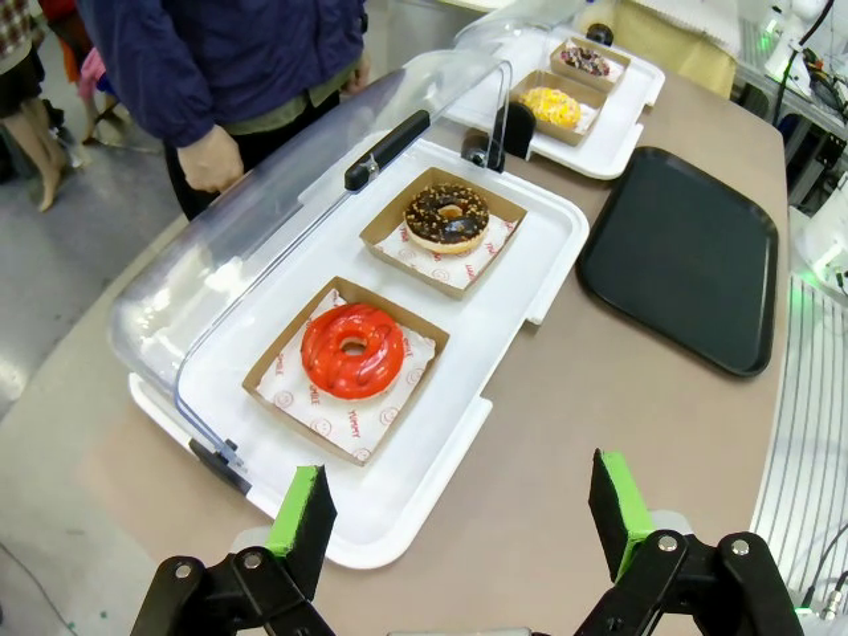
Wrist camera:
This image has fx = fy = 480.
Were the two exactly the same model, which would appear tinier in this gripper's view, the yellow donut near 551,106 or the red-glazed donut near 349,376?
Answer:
the yellow donut
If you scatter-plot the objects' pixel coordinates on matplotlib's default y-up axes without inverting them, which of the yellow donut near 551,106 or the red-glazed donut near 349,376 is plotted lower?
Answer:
the yellow donut
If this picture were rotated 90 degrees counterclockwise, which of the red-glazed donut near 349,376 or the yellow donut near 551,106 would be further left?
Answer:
the yellow donut
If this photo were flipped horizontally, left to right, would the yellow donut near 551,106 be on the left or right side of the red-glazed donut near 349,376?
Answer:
left
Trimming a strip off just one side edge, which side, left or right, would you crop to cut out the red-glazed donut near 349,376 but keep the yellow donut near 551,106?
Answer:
left
